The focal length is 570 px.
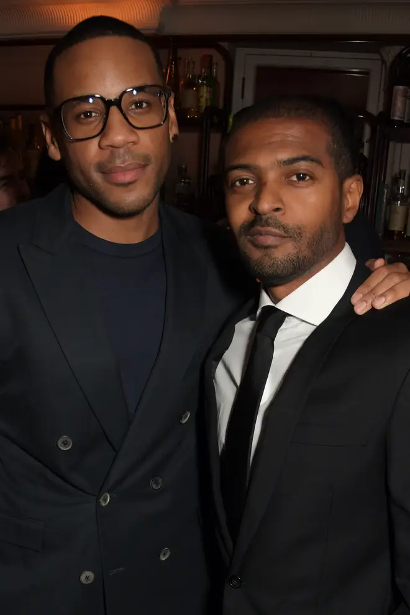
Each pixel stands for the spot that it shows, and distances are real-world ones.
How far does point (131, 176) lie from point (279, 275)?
1.35 ft

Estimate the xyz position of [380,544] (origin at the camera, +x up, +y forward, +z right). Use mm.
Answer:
(-443, 1060, 328)

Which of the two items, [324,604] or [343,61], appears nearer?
[324,604]

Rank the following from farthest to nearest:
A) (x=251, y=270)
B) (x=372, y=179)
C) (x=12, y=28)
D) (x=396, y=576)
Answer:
(x=12, y=28) → (x=372, y=179) → (x=251, y=270) → (x=396, y=576)

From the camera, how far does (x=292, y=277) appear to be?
3.99 feet

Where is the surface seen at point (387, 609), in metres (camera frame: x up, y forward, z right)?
(-0.58, 1.09, 0.35)

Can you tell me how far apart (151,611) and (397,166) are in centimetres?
318

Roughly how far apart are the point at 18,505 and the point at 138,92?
982mm

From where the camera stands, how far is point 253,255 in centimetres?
123

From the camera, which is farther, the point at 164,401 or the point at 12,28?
the point at 12,28

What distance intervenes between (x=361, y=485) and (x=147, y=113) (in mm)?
929

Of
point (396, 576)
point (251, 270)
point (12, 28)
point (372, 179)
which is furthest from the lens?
point (12, 28)

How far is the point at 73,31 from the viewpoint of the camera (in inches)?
52.4

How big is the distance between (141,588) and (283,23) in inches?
130

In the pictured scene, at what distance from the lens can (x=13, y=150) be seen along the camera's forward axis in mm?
2178

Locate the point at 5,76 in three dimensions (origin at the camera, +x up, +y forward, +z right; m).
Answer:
(1.78, 4.36, -1.54)

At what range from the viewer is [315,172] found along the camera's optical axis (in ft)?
3.92

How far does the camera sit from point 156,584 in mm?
1413

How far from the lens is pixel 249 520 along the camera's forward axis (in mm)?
1101

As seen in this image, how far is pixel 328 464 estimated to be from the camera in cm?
105

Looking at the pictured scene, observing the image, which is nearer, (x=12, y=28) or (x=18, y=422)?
(x=18, y=422)

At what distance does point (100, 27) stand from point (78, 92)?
0.16 metres

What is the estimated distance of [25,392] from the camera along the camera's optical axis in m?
1.26
